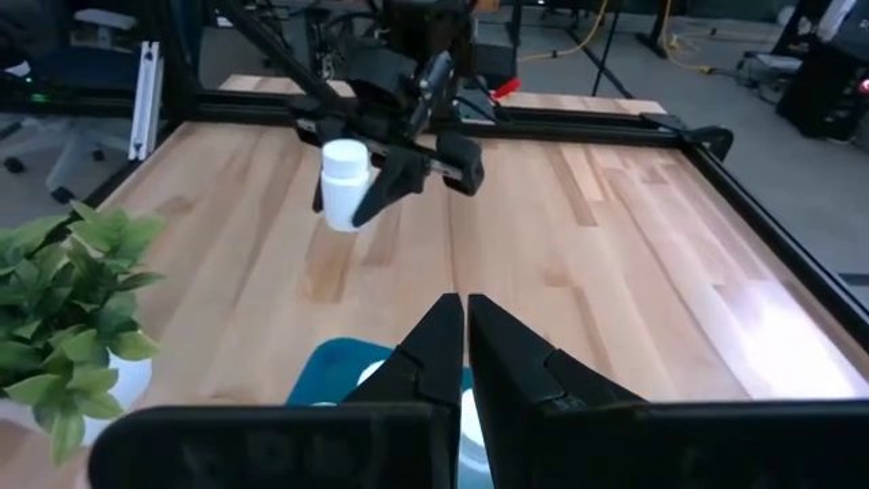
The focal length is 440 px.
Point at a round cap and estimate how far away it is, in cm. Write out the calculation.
Location: (345, 151)
Edge pixels: (322, 158), (368, 158)
Apparent span = 368 − 322 = 46 px
Actual span ≈ 3.6 cm
Depth = focal length × actual span / apparent span = 440 × 3.6 / 46 = 34.4 cm
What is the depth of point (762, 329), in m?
0.39
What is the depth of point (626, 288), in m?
0.42
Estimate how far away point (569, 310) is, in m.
0.39
